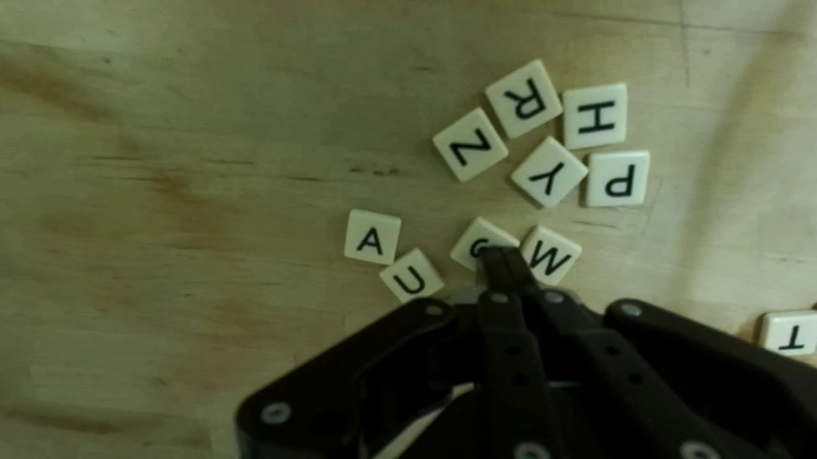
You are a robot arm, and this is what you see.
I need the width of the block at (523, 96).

1.9 cm

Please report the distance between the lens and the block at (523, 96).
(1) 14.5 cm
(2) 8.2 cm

1

